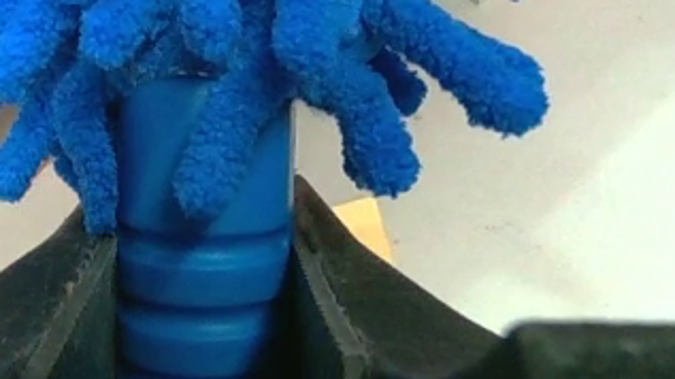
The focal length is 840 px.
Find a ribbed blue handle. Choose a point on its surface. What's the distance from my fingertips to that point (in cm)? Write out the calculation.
Where the fingertips would meet: at (203, 189), depth ≈ 14.9 cm
Ribbed blue handle: at (201, 286), depth ≈ 10.8 cm
Ahead = object depth − fingertip depth = 10.8 − 14.9 = -4.1 cm
Right of the fingertips ≈ 0.0 cm
Down from the fingertips ≈ 0.8 cm
Total distance = √(ahead² + right² + down²) = √((-4.1)² + 0.0² + 0.8²) = 4.2 cm
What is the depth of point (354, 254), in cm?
10.5
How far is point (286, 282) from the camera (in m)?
0.113
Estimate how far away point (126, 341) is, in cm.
11.1
